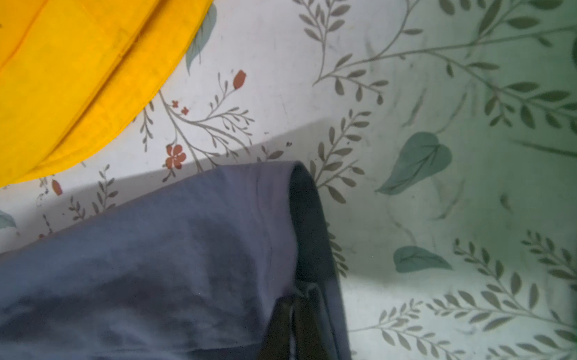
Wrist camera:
Question: Give the depth of the point at (561, 139) relative to the camera. Answer in cm.
Answer: 8.8 cm.

Question: Check: the point at (235, 112) nearer than 5 cm to camera?
Answer: No.

Question: Between the point at (164, 148) and the point at (75, 109), how far is it (cm)?
Answer: 4.9 cm.

Question: Along the viewing direction, how far away is the point at (140, 10) (cm)?
Answer: 10.9 cm.

Question: Is the point at (75, 109) less than 7 cm away from where the picture was taken?
Answer: No.

